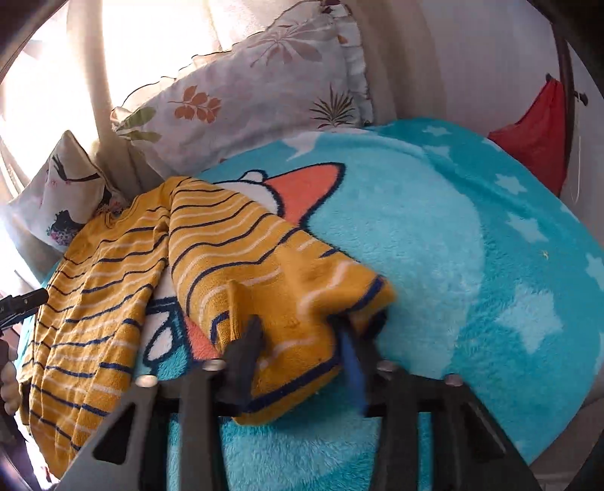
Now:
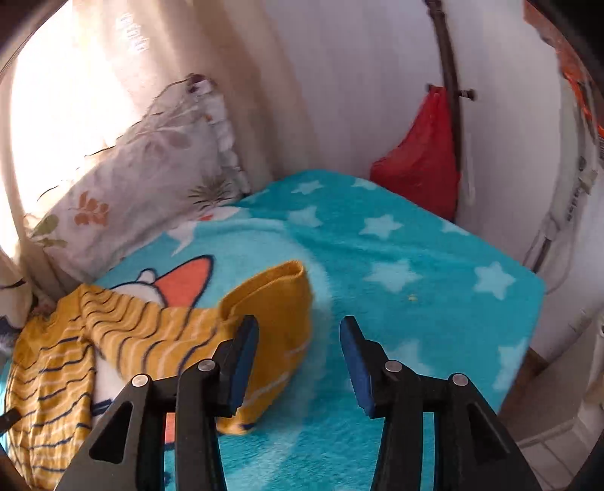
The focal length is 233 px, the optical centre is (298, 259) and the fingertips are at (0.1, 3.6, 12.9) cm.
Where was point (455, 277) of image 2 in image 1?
[573, 252]
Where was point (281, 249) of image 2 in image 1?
[422, 171]
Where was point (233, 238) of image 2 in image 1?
[366, 151]
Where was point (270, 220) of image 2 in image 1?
[408, 143]
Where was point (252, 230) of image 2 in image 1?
[387, 149]
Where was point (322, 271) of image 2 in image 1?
[468, 202]
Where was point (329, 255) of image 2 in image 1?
[470, 192]
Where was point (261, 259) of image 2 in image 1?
[401, 174]
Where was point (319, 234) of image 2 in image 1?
[459, 170]
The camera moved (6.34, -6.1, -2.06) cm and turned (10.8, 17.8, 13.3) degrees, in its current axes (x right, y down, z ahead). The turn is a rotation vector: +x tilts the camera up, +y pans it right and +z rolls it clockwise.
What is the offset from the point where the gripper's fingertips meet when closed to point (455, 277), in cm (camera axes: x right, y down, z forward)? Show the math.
Match in image 1: (573, 252)
Lens distortion: too large to triangulate
Estimated depth ~ 21.4 cm
Right of the camera ~ 17.4 cm
Down from the camera ~ 2.0 cm
Offset = (right, down, depth) - fingertips = (17.4, 2.0, 21.4) - (0.1, 3.6, 12.9) = (17.3, -1.6, 8.5) cm
Would the fingertips close on that exact spot? no
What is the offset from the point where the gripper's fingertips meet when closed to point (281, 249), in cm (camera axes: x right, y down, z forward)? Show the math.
Match in image 1: (422, 171)
Lens distortion: too large to triangulate
Estimated depth ~ 28.4 cm
Right of the camera = (x - centre x) * depth / focal length = (281 - 298) * 28.4 / 233 = -2.1 cm
Down from the camera = (y - centre y) * depth / focal length = (249 - 259) * 28.4 / 233 = -1.2 cm
Offset = (right, down, depth) - fingertips = (-2.1, -1.2, 28.4) - (0.1, 3.6, 12.9) = (-2.2, -4.8, 15.5) cm
Would the fingertips close on that exact spot? no
